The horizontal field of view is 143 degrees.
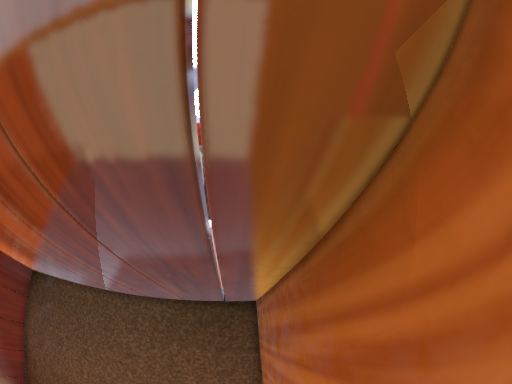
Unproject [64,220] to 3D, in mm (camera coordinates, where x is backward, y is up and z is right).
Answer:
(-146, -30, -199)

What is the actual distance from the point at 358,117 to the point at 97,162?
0.14m

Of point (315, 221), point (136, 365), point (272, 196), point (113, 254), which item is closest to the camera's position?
point (272, 196)

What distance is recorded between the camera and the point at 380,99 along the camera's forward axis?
7.7cm

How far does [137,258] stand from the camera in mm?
233

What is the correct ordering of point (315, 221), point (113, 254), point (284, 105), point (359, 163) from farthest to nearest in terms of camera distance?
point (113, 254) > point (315, 221) > point (359, 163) > point (284, 105)

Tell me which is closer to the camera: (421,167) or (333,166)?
(421,167)

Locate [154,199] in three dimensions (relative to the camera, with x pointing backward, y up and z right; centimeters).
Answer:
(-12.8, -0.5, -6.9)

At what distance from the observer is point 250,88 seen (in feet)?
0.24

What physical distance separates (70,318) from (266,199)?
3.180 ft

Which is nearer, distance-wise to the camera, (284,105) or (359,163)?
(284,105)

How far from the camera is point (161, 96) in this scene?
7.1 centimetres

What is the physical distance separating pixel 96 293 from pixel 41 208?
71.7 centimetres

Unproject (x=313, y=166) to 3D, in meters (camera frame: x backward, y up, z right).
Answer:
(-0.114, 0.015, 0.033)

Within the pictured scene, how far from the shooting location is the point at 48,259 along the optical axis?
11.48 inches

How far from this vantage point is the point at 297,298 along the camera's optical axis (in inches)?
10.32

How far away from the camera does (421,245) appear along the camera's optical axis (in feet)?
0.26

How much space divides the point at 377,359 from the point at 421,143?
0.14 metres

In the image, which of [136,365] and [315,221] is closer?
[315,221]

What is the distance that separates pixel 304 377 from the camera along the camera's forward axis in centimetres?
19.7

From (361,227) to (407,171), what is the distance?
58mm

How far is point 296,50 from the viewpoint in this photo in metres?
0.06

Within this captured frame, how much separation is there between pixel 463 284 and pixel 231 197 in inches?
5.50
